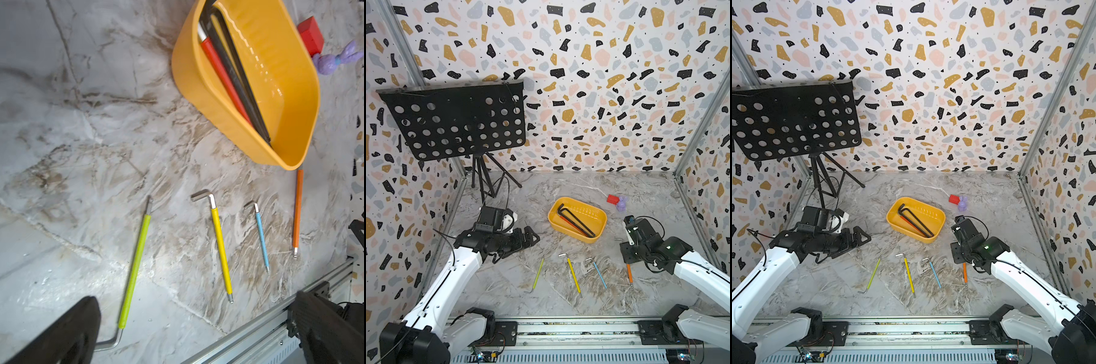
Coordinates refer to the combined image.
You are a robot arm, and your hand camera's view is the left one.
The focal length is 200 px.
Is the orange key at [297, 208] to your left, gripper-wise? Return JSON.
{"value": false}

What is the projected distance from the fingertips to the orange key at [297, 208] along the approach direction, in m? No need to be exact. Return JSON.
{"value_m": 0.31}

